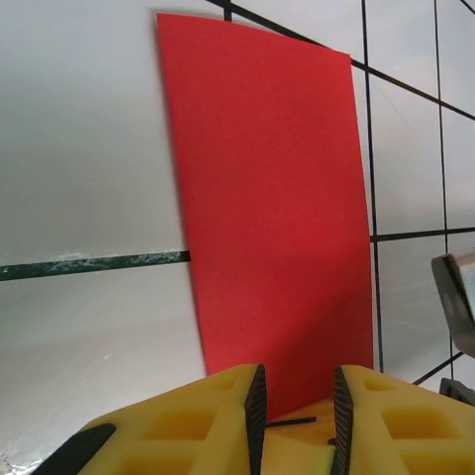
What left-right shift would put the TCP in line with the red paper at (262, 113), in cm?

left: 1.6

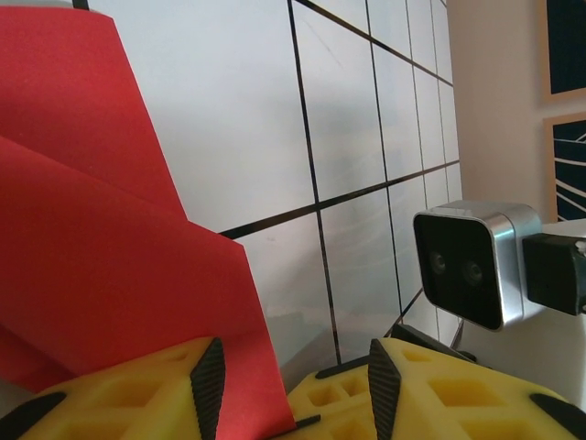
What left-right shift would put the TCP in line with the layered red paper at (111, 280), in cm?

left: 4.1

